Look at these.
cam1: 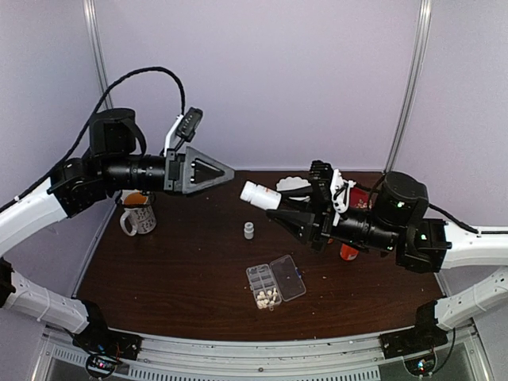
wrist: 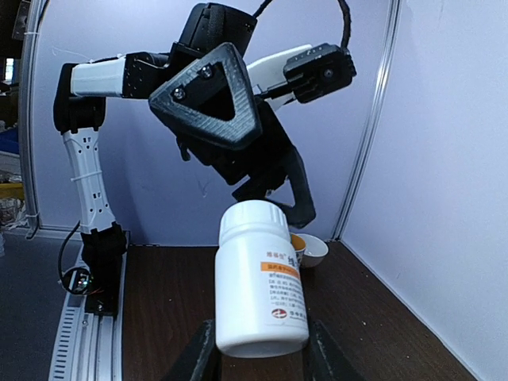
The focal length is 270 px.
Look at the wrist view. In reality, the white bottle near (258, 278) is 1.2 in wide.
